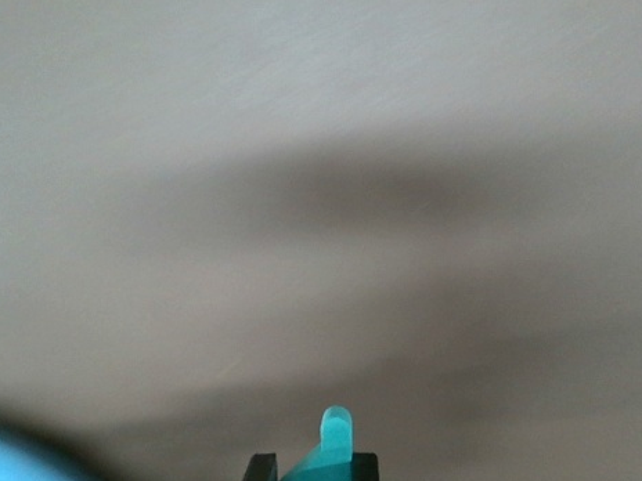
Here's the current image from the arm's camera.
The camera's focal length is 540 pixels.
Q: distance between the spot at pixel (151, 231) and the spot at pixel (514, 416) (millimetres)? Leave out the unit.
150

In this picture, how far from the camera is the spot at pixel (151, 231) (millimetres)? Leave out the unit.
192

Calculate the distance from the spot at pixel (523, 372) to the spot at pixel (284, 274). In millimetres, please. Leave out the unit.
95

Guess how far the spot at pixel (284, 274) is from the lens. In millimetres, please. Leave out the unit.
191

